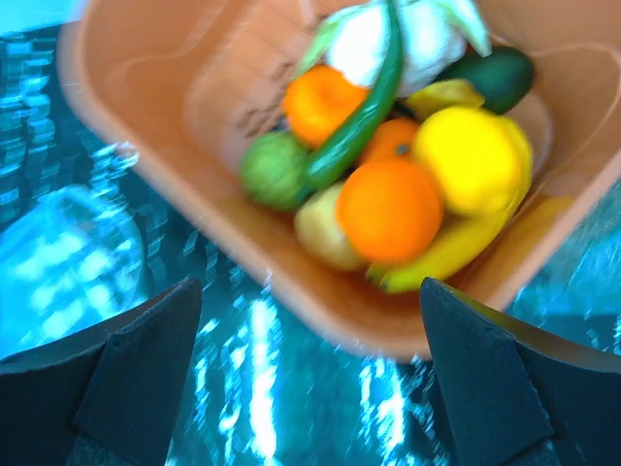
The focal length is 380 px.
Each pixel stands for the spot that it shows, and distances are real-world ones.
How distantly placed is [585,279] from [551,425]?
24.8cm

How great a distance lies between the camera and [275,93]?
414 millimetres

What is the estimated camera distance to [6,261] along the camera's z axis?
1.688 ft

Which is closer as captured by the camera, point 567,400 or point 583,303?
point 567,400

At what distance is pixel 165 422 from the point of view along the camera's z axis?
0.113 m

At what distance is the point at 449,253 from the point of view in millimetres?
279

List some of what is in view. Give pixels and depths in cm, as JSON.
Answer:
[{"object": "orange bin", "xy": [146, 87], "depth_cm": 36.6}]

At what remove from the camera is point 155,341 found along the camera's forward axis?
10.6cm

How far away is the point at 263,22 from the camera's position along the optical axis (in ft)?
1.368

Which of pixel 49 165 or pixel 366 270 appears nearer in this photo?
pixel 366 270

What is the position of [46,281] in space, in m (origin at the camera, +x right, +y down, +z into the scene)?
(-0.355, 0.058, 0.497)

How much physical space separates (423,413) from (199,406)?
0.250 metres

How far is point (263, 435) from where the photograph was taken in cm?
41.6

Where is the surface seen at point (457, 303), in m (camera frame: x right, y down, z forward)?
(0.042, 0.020, 0.112)

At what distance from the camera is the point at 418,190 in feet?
0.841

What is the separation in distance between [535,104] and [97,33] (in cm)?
38.2

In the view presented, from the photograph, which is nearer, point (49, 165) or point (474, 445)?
point (474, 445)

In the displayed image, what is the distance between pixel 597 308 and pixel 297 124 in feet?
0.911
